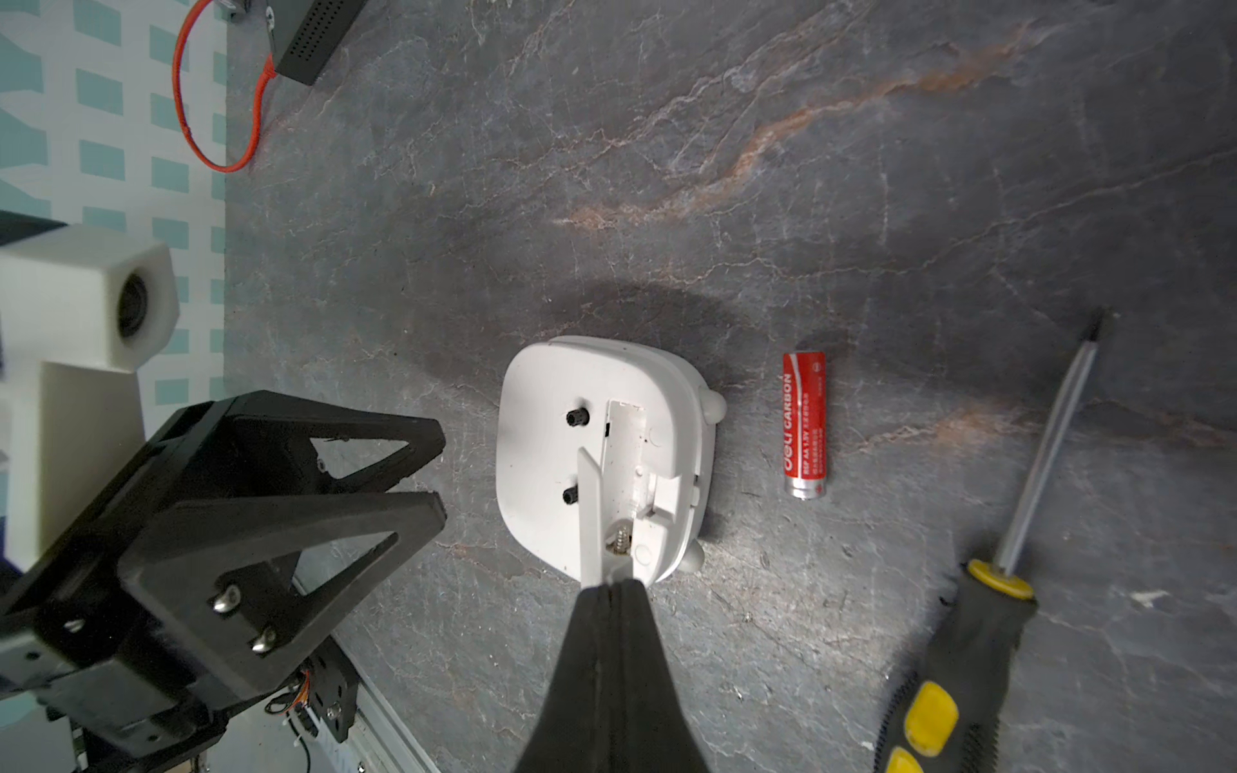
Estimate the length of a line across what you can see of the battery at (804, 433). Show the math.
True span ≈ 4.7 cm
Edges: (804, 352), (804, 498)
Apparent span = 498 - 352 = 146 px
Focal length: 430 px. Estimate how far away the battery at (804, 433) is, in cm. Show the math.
Depth = focal length · true span / apparent span = 430 · 4.7 / 146 = 13.8 cm
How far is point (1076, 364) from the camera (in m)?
0.119
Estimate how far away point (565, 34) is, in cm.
20.9
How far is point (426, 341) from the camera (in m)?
0.289
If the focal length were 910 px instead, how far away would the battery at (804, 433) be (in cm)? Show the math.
Depth = focal length · true span / apparent span = 910 · 4.7 / 146 = 29.3 cm
